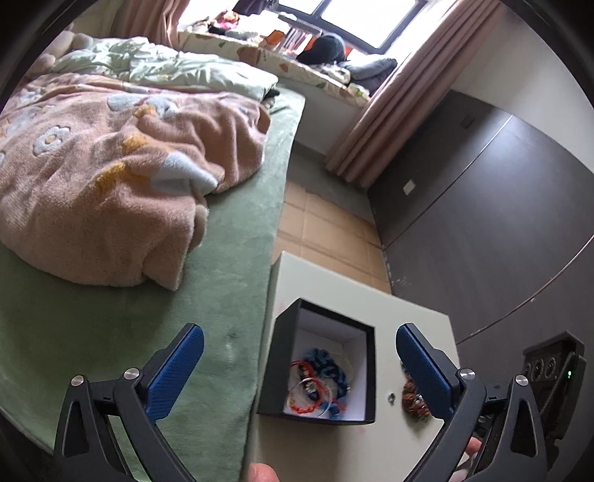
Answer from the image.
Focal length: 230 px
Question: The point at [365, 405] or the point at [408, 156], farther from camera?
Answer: The point at [408, 156] sits farther back.

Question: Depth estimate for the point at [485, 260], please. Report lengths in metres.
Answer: The camera is 0.69 m from the point at [485, 260].

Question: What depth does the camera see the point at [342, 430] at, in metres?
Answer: Close to 0.21 m.

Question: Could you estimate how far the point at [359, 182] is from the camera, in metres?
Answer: The depth is 1.70 m.

